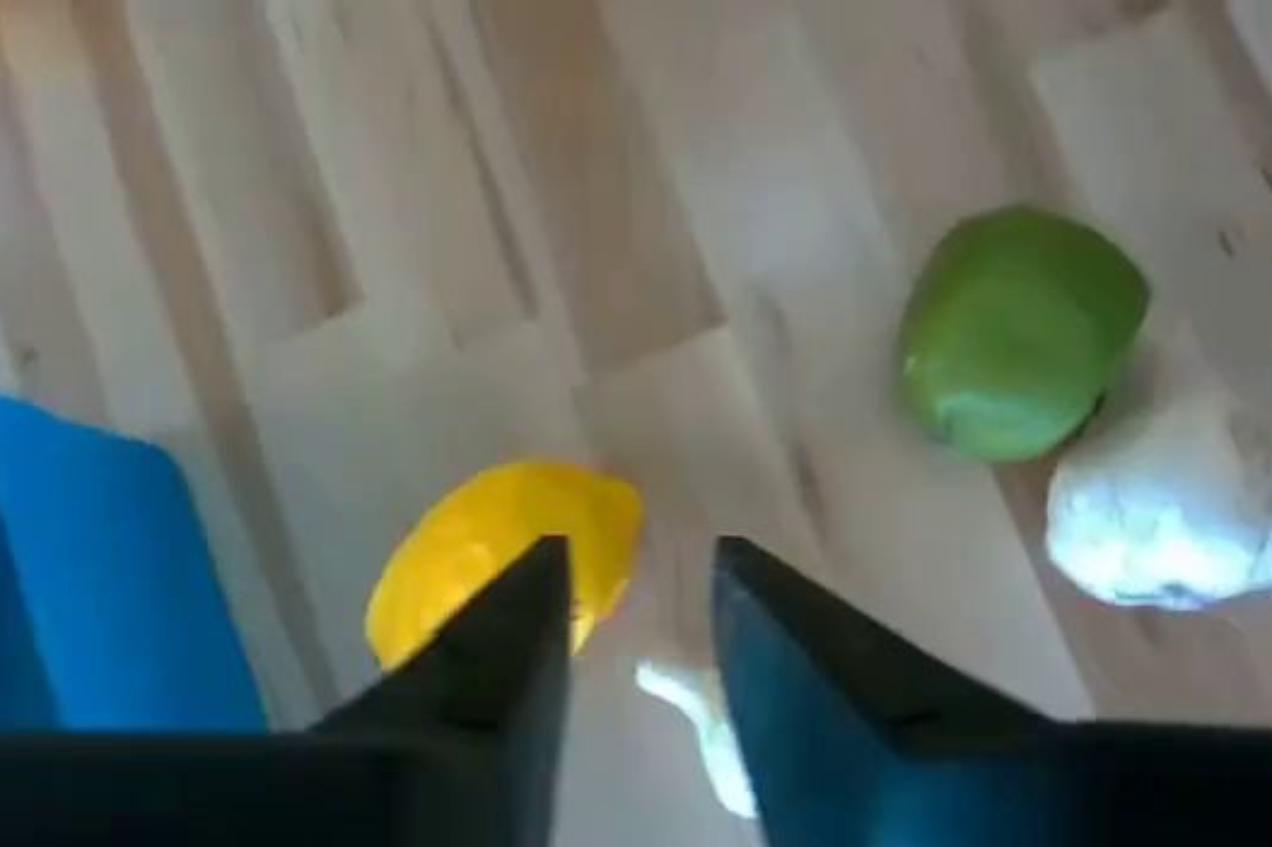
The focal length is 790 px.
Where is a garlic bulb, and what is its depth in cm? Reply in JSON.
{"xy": [1188, 505], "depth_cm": 13.8}
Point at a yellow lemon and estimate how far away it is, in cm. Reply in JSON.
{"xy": [529, 503], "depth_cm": 16.6}
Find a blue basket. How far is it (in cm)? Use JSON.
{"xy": [73, 606], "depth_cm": 16.6}
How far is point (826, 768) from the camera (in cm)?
6.9
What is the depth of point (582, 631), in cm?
16.6
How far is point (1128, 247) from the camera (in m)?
0.177
